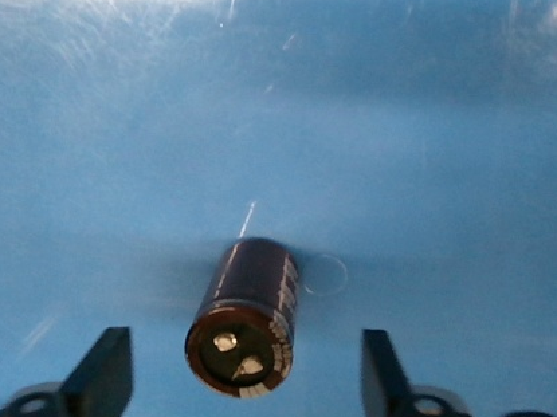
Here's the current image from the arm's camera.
The depth of the tiny black silver-topped capacitor is 0.144 m.
Width-wise, the tiny black silver-topped capacitor comes in at 0.028 m.
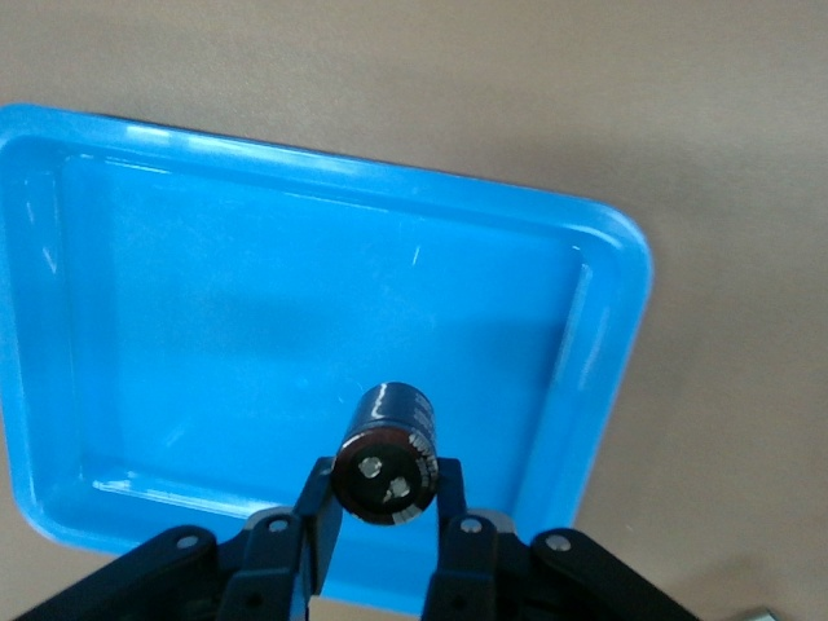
The depth of the tiny black silver-topped capacitor is 0.148 m.
